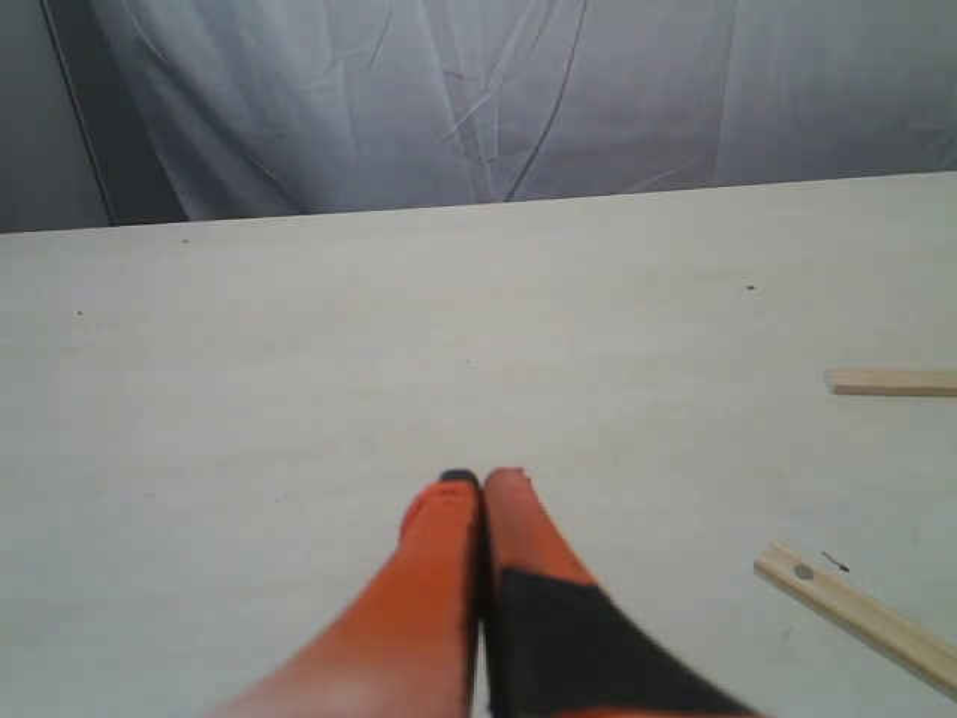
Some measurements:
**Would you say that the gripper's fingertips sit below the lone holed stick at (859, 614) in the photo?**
No.

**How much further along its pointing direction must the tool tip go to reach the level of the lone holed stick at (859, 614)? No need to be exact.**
Approx. 15 cm.

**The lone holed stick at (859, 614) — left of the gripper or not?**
No.

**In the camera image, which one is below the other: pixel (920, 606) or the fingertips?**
Pixel (920, 606).

